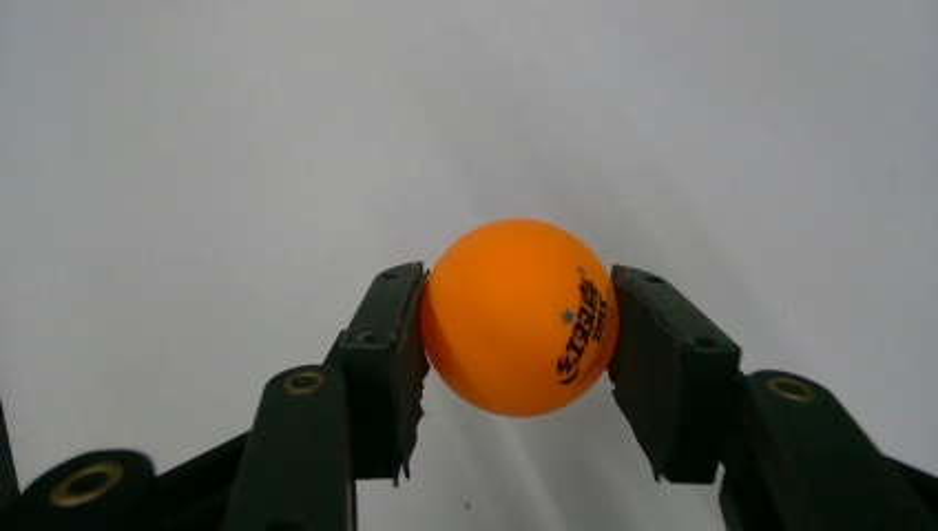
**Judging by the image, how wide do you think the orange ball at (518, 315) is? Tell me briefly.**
The real-world width of the orange ball at (518, 315) is close to 0.04 m.

